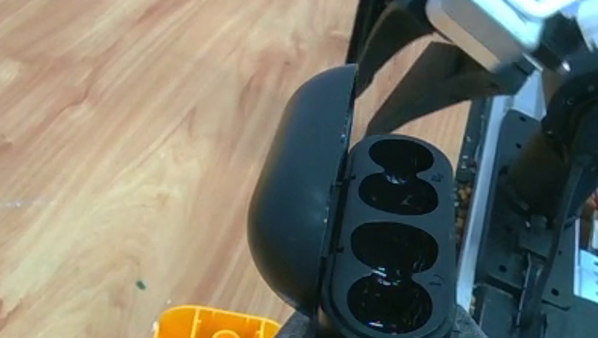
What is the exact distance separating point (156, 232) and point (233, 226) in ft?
0.146

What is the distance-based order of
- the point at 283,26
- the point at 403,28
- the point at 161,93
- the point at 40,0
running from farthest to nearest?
the point at 283,26 → the point at 40,0 → the point at 161,93 → the point at 403,28

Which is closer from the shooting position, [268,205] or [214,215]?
[268,205]

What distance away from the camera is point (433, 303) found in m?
0.111

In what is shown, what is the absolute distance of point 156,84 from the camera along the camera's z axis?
18.39 inches

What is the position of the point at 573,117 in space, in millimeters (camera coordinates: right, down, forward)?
(170, -33, 393)

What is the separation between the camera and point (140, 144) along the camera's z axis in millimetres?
424

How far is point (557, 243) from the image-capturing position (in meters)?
0.424

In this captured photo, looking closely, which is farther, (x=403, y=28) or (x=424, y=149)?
(x=403, y=28)

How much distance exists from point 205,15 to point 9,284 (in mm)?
275

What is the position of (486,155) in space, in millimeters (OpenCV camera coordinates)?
(149, -11, 507)

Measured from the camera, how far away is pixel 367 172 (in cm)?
13.0

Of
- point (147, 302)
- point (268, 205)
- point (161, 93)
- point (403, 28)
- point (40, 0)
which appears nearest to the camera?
point (268, 205)

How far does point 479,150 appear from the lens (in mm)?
515

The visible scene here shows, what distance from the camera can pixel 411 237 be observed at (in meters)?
0.122

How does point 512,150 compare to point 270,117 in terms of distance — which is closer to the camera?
point 270,117

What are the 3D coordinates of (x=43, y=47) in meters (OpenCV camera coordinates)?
(-0.164, -0.077, 0.462)

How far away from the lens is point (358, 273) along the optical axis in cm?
11.2

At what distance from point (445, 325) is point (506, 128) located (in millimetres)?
454

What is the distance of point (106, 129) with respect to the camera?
0.426 meters

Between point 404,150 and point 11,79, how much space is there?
35.7cm

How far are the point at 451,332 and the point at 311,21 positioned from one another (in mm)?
485

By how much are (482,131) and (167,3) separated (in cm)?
26.8
